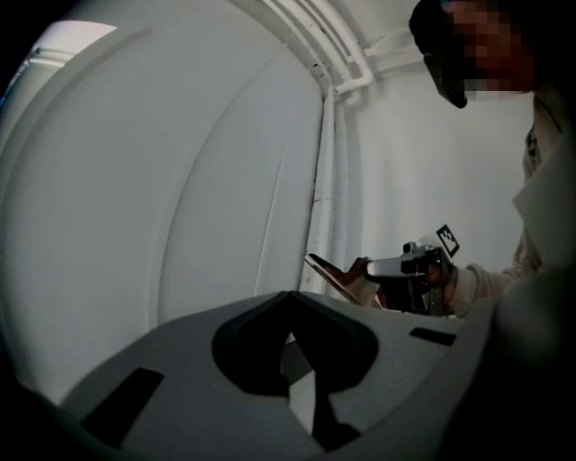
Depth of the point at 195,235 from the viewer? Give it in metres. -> Depth: 0.307 m.
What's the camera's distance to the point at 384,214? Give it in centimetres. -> 86.0 cm.
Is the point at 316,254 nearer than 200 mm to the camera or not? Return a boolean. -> False
